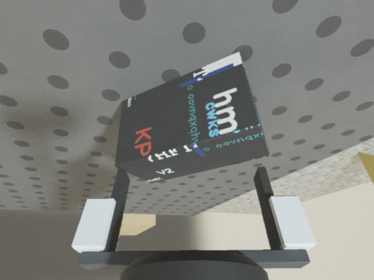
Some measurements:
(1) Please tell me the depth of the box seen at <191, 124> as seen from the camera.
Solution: 5.1 in
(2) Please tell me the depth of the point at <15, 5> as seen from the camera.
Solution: 4.3 in
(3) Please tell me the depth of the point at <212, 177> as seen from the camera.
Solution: 13.7 in
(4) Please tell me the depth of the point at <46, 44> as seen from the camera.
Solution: 5.0 in
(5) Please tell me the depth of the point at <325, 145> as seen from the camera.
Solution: 10.6 in
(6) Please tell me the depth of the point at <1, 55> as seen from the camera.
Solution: 5.2 in
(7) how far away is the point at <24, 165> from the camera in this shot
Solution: 10.5 in
